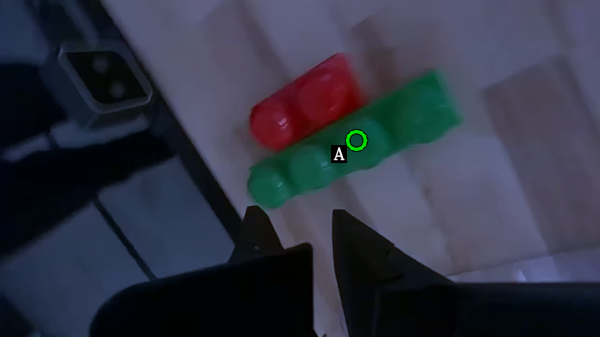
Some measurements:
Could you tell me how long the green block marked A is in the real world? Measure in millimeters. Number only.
123
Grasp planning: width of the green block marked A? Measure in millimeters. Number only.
29
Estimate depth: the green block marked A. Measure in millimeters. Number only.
154
